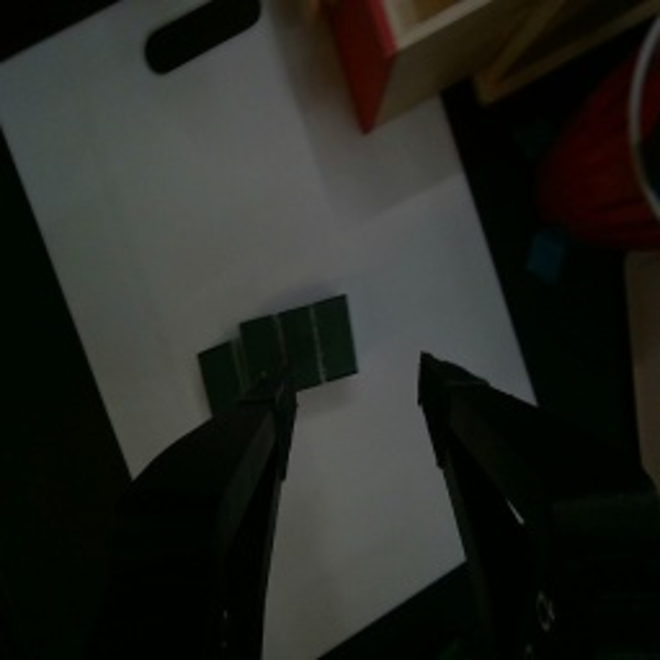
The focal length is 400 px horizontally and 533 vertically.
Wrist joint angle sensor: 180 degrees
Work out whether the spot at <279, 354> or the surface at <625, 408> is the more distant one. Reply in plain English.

As for the spot at <279, 354> and the surface at <625, 408>, the farther away is the surface at <625, 408>.

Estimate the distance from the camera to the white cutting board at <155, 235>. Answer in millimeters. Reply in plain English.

Looking through the camera, the white cutting board at <155, 235> is about 272 mm away.

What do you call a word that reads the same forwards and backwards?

A word that reads the same in both directions is called a palindrome.

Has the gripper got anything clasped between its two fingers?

No, there is nothing clasped between the gripper's fingers.

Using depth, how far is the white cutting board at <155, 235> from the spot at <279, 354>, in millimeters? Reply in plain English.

In the real scene, the white cutting board at <155, 235> and the spot at <279, 354> are separated by 111 mm, point to point.

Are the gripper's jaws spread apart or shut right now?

The gripper is open, with a wide gap between its fingers.

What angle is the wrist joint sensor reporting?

The wrist joint sensor reports an angle of 180 degrees.

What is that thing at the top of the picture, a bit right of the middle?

A wooden box with a red side

